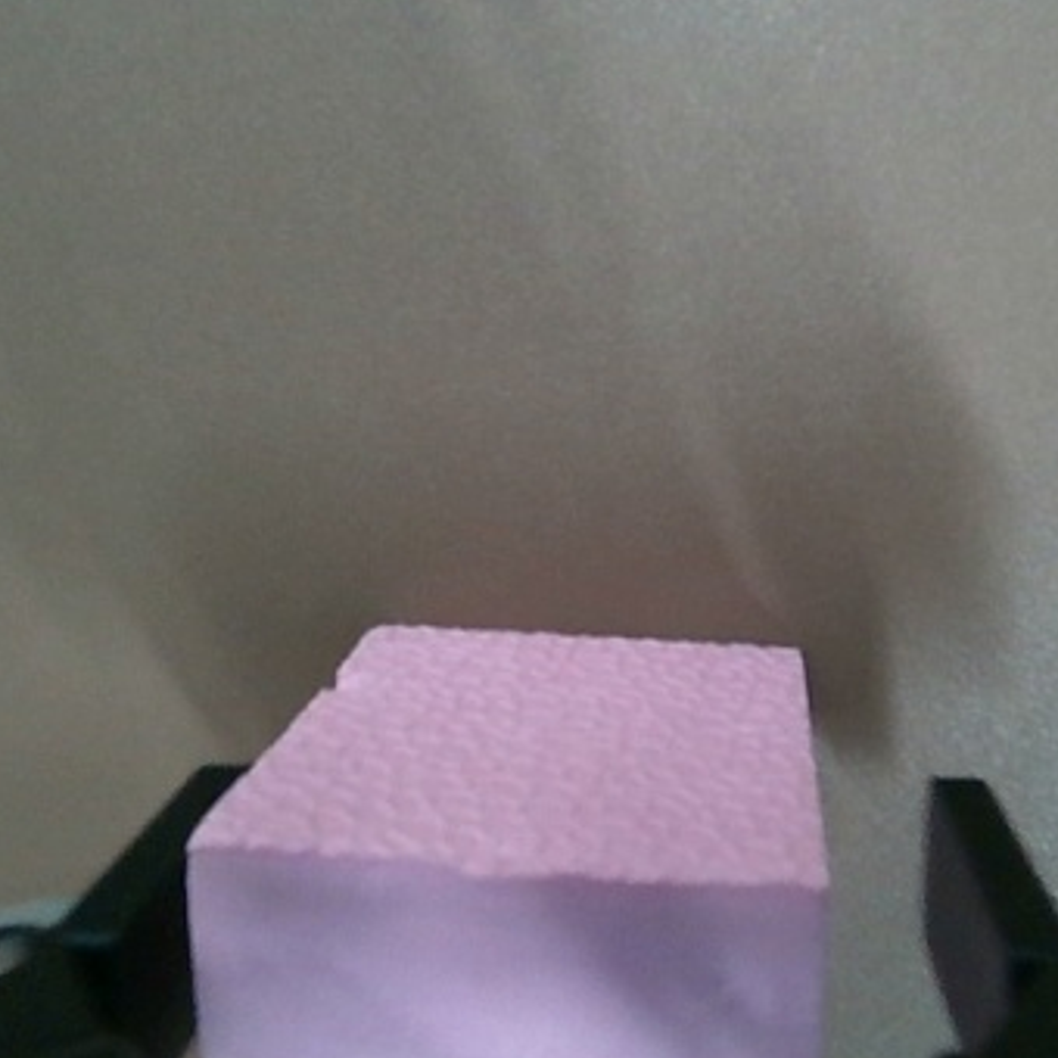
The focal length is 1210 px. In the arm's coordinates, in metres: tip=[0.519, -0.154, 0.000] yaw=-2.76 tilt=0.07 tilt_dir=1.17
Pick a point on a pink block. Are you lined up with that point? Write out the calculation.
Pink block: pixel (511, 888)
Where the gripper would land: (593, 845)
Gap right in the picture ≈ 0.000 m
Gap up in the picture ≈ 0.024 m, after correcting for the viewing angle (in raw pixels, the point is below the landing spot)
Picture right, in the arm's axes = (cos(yaw), sin(yaw)) = (cos(-2.76), sin(-2.76)) = (-0.928, -0.372)
Picture up, in the arm's axes = (-sin(yaw), cos(yaw)) = (0.372, -0.928)
Move = gap right × picture right + gap up × picture up = 0.000 × (-0.928, -0.372) + 0.024 × (0.372, -0.928) = (0.009, -0.022) m
Goal = tip + move = (0.519, -0.154) + (0.009, -0.022) = (0.528, -0.176) m
Length of the move = √(0.009² + (-0.022)²) = 0.024 m
Lined up (within 0.02 m)? 0.024 ≥ 0.02, so no
